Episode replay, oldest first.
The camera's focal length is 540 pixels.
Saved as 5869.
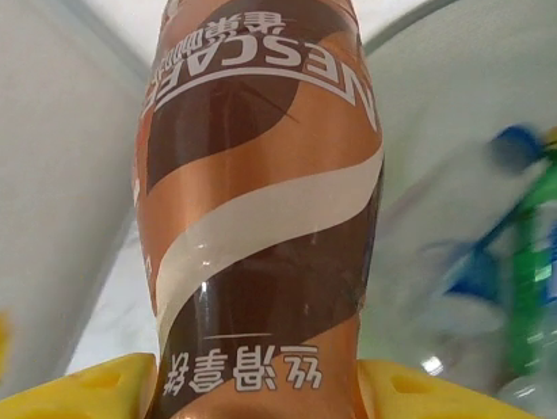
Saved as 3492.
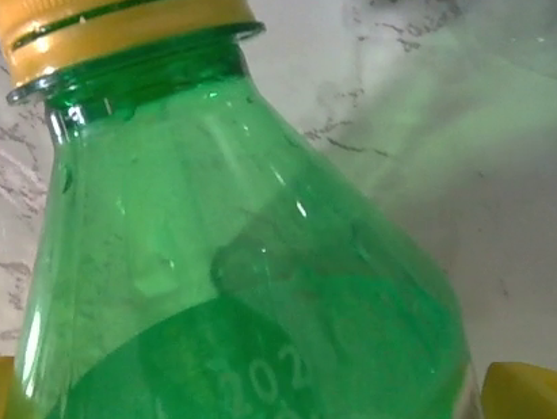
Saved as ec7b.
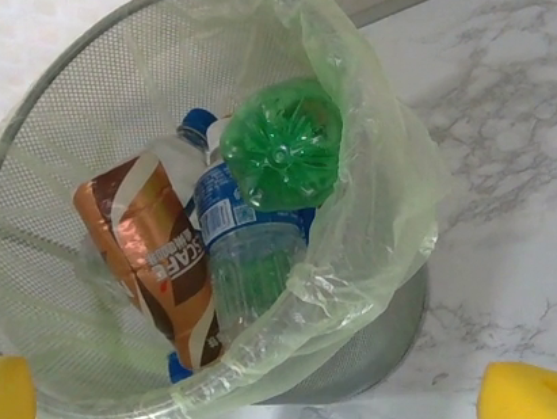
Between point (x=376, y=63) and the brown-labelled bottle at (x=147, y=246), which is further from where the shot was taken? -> The brown-labelled bottle at (x=147, y=246)
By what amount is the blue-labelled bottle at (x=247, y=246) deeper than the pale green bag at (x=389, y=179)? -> About 9.2 centimetres
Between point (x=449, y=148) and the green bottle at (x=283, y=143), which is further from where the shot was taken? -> Point (x=449, y=148)
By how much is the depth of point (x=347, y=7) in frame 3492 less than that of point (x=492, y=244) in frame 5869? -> 25.8 centimetres
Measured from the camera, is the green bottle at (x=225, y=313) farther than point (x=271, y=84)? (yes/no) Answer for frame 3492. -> No
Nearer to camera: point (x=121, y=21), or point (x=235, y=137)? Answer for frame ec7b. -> Point (x=235, y=137)
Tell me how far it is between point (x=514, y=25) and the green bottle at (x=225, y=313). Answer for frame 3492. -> About 7.8 centimetres
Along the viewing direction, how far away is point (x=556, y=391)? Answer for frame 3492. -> About 8.1 centimetres
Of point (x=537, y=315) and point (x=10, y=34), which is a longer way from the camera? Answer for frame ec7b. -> Point (x=10, y=34)
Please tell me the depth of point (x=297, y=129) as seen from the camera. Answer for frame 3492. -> About 9.9 centimetres
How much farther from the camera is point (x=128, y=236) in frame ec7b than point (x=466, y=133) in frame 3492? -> 20.6 centimetres
